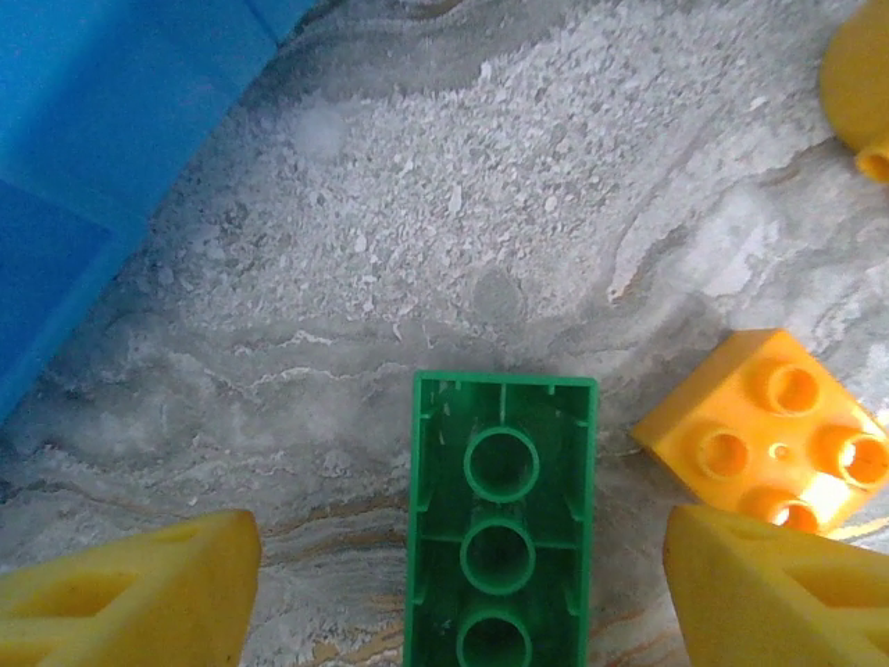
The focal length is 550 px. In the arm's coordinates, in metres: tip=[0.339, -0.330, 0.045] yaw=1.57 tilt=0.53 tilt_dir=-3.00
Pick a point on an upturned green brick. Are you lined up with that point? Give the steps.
Upturned green brick: pixel (499, 514)
Going straight down, the gripper lands at: (462, 528)
Offset right in the picture ~ 0.007 m
Offset up in the picture ~ 0.003 m
Picture right, in the arm's axes = (cos(yaw), sin(yaw)) = (cos(1.57), sin(1.57)) = (0.001, 1.000)
Picture up, in the arm's axes = (-sin(yaw), cos(yaw)) = (-1.000, 0.001)
Move = offset right * picture right + offset up * picture up = 0.007 * (0.001, 1.000) + 0.003 * (-1.000, 0.001) = (-0.003, 0.007) m
New position = tip + move = (0.339, -0.330) + (-0.003, 0.007) = (0.336, -0.323) m
Length of the move = sqrt((-0.003)**2 + 0.007**2) = 0.008 m
Lined up (within 0.02 m)? 0.008 < 0.02, so yes
